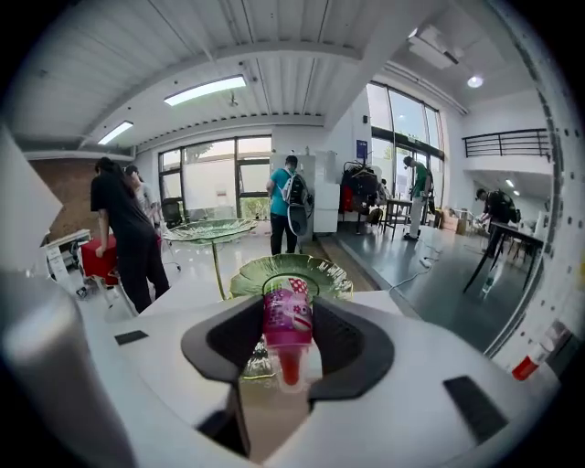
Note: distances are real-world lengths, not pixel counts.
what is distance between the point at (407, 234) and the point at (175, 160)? Roughly 6.25 meters.
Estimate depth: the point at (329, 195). Estimated at 2.62 meters.
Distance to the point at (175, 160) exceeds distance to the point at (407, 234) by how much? I'd say 0.65 meters.
